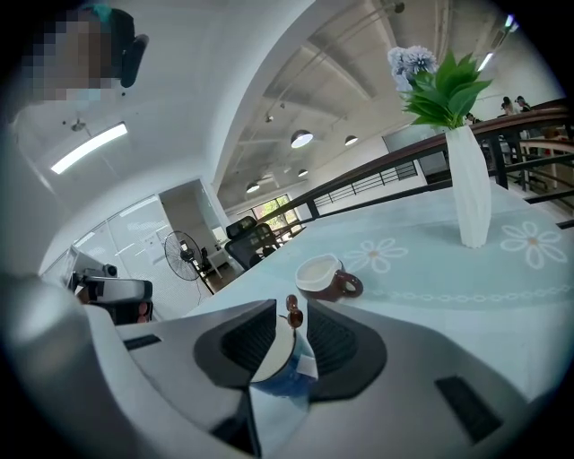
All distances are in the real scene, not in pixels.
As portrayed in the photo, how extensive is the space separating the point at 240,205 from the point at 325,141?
5038 mm

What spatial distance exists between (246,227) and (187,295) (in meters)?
1.89

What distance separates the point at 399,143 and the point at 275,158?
5.53 m

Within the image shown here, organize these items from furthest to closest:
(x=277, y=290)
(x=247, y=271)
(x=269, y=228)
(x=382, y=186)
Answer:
(x=382, y=186)
(x=269, y=228)
(x=247, y=271)
(x=277, y=290)

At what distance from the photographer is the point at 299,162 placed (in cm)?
673.3

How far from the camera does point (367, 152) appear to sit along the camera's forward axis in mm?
5112

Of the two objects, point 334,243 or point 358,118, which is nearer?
point 334,243

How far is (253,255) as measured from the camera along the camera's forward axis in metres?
1.33

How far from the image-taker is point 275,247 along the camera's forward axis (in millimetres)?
1452

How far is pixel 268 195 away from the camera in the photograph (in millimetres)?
6017

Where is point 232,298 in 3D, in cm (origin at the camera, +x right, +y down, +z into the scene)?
(-19.6, 23.6, 42.6)

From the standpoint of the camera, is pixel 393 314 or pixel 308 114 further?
pixel 308 114

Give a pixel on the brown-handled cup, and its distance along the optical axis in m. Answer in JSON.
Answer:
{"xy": [324, 276], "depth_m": 0.220}

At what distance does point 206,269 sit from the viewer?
423.5cm

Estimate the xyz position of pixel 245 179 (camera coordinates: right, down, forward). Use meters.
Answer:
(-1.876, -2.244, 5.489)

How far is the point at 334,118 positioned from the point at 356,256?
252.04 inches

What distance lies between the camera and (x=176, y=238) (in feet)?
6.65

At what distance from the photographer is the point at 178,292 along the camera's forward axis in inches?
75.74
